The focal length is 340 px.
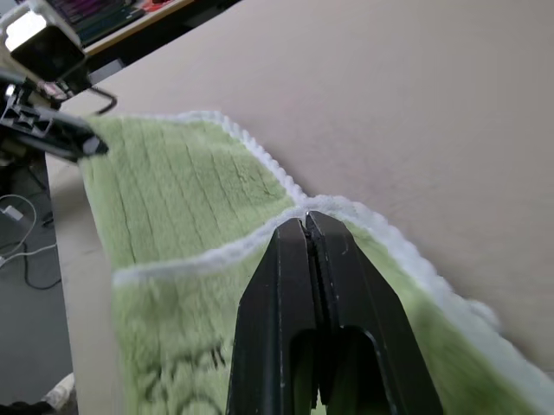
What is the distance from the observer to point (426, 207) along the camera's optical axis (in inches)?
6.88

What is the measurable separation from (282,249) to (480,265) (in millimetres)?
113

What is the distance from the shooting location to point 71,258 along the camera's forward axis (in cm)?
25.2

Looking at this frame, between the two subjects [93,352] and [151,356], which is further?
[93,352]

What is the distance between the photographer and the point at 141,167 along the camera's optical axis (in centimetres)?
22.0

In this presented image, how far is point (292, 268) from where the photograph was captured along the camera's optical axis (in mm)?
68

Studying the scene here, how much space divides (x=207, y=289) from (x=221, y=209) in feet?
0.165

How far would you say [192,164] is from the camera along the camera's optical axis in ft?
0.726

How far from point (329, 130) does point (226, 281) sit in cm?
14.7

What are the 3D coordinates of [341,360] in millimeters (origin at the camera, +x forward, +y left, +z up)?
(61, -12, -27)

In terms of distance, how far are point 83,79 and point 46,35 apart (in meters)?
0.042

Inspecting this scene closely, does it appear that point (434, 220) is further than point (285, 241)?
Yes

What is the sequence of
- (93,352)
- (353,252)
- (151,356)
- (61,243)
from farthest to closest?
(61,243) → (93,352) → (151,356) → (353,252)

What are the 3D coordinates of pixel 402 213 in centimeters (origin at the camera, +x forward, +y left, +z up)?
(17.7, -6.7, -0.3)

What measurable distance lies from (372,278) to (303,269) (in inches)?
0.56

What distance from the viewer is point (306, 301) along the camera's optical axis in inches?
2.42

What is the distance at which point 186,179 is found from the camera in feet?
0.696

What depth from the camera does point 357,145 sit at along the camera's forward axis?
0.751 ft

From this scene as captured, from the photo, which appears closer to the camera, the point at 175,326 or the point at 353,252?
the point at 353,252

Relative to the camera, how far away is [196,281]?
15.8 centimetres

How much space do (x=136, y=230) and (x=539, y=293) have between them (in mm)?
193

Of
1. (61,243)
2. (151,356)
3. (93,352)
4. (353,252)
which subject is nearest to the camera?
(353,252)

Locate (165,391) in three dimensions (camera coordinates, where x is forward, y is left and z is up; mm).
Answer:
(127, 41, -69)
